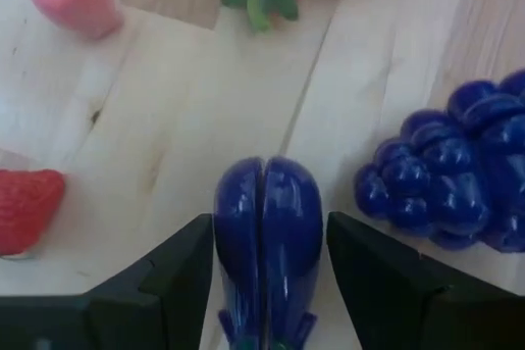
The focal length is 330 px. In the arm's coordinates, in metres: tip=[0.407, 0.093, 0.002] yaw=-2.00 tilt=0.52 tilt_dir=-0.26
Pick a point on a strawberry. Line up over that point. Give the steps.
Strawberry: at (0, 209)
Spot straight below the gripper: (271, 224)
Gap right in the image ≈ -0.088 m
Gap up in the image ≈ 0.005 m
Image right, in the arm's axes = (cos(yaw), sin(yaw)) = (cos(-2.00), sin(-2.00)) = (-0.416, -0.909)
Image up, in the arm's axes = (-sin(yaw), cos(yaw)) = (0.909, -0.416)
Move = gap right × image right + gap up × image up = -0.088 × (-0.416, -0.909) + 0.005 × (0.909, -0.416) = (0.041, 0.078) m
New position = tip + move = (0.407, 0.093) + (0.041, 0.078) = (0.448, 0.171) m
Distance to move = √(0.041² + 0.078²) = 0.088 m
Already lined up (within 0.02 m)? 0.088 ≥ 0.02, so no
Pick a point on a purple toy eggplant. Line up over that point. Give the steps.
Purple toy eggplant: at (267, 237)
Spot straight below the gripper: (271, 224)
Gap right in the image ≈ -0.001 m
Gap up in the image ≈ -0.003 m
Image right, in the arm's axes = (cos(yaw), sin(yaw)) = (cos(-2.00), sin(-2.00)) = (-0.416, -0.909)
Image up, in the arm's axes = (-sin(yaw), cos(yaw)) = (0.909, -0.416)
Move = gap right × image right + gap up × image up = -0.001 × (-0.416, -0.909) + (-0.003) × (0.909, -0.416) = (-0.002, 0.002) m
New position = tip + move = (0.407, 0.093) + (-0.002, 0.002) = (0.405, 0.095) m
Distance to move = √((-0.002)² + 0.002²) = 0.003 m
Already lined up (within 0.02 m)? 0.003 < 0.02, so yes
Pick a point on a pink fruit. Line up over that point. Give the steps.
Pink fruit: at (75, 6)
Spot straight below the gripper: (271, 224)
Gap right in the image ≈ -0.069 m
Gap up in the image ≈ 0.076 m
Image right, in the arm's axes = (cos(yaw), sin(yaw)) = (cos(-2.00), sin(-2.00)) = (-0.416, -0.909)
Image up, in the arm's axes = (-sin(yaw), cos(yaw)) = (0.909, -0.416)
Move = gap right × image right + gap up × image up = -0.069 × (-0.416, -0.909) + 0.076 × (0.909, -0.416) = (0.098, 0.031) m
New position = tip + move = (0.407, 0.093) + (0.098, 0.031) = (0.505, 0.124) m
Distance to move = √(0.098² + 0.031²) = 0.103 m
Already lined up (within 0.02 m)? 0.103 ≥ 0.02, so no
